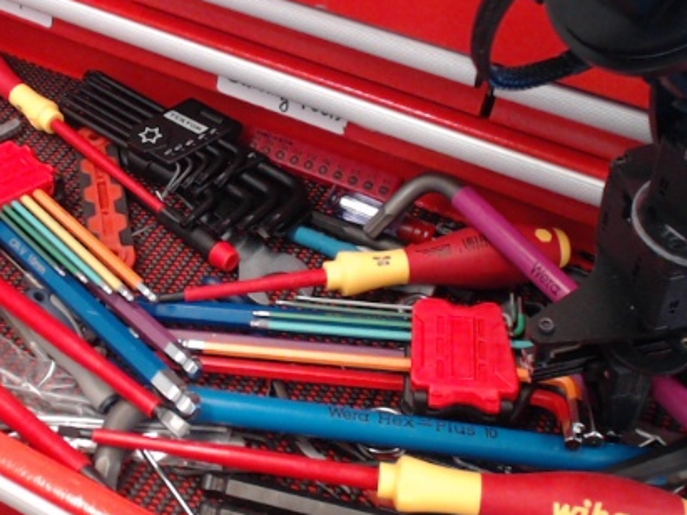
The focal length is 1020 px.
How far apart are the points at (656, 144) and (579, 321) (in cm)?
7.1
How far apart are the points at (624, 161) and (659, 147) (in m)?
0.029
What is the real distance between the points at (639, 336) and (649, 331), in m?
0.004
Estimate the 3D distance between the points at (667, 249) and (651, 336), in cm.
4.7
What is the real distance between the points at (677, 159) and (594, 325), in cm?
7.6
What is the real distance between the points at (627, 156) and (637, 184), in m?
0.013
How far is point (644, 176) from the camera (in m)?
0.338
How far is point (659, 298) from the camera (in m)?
0.334
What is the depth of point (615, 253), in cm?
36.0
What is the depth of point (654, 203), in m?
0.321
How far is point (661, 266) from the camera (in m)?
0.327
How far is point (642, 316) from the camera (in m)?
0.351
